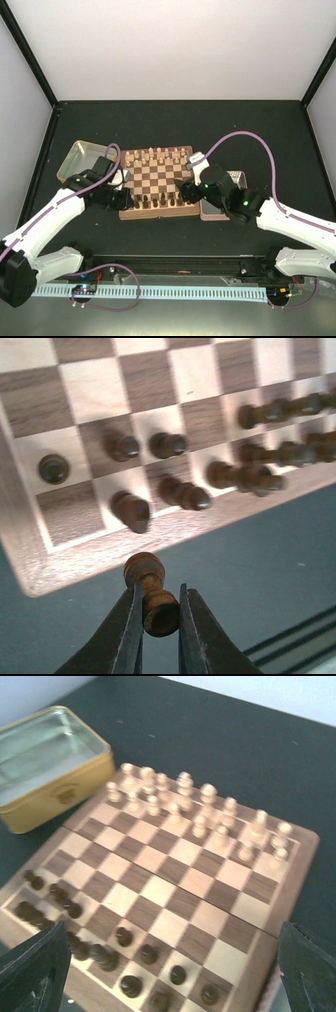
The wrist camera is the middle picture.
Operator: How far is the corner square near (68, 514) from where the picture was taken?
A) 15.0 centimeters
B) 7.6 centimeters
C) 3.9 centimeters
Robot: A) 15.0 centimeters
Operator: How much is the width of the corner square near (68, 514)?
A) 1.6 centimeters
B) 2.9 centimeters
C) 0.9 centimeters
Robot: B) 2.9 centimeters
